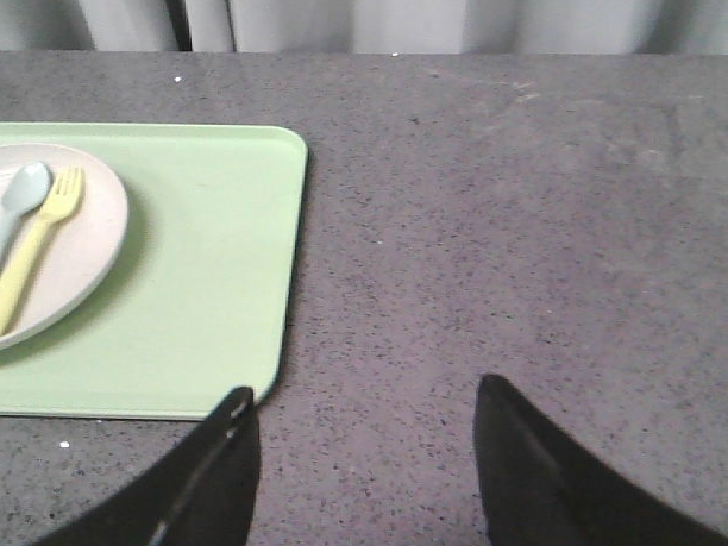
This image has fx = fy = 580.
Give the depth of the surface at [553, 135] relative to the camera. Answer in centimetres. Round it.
The camera is 51 centimetres from the surface at [553, 135].
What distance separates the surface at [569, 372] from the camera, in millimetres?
Depth: 359 millimetres.
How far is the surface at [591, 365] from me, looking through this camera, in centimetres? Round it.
Looks like 36 centimetres.
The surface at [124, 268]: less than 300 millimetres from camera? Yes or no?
No.
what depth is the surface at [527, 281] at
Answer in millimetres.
I'd say 404 millimetres.
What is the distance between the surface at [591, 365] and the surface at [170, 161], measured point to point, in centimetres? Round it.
Estimated: 36 centimetres.
